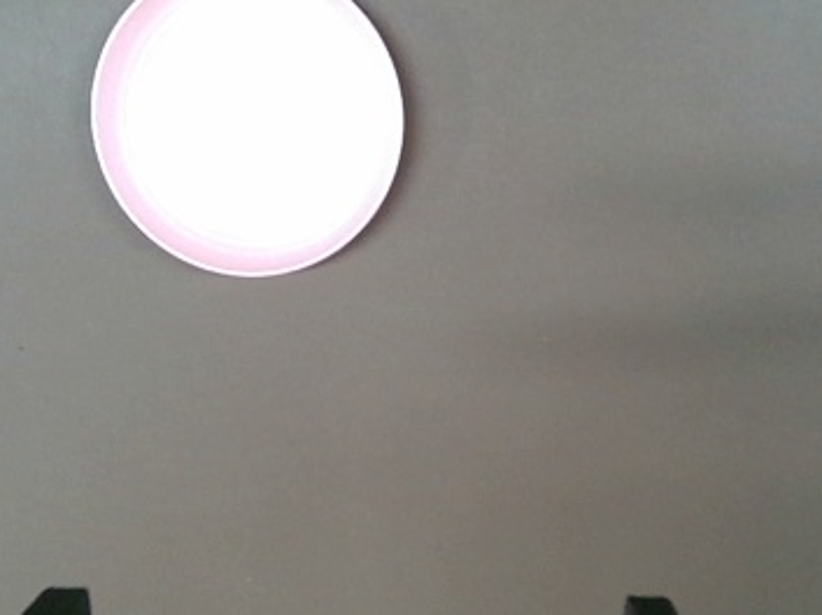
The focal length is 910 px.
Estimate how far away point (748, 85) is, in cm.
57.7
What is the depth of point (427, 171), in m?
0.595
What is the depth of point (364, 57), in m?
0.570
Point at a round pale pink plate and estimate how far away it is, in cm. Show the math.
Pixel: (245, 87)
Endpoints: (94, 116), (401, 116)
Size in pixels = 401 - 94 = 307 px
Actual size ≈ 19.5 cm
Depth = focal length * actual size / size in pixels = 910 * 19.5 / 307 = 57.8 cm
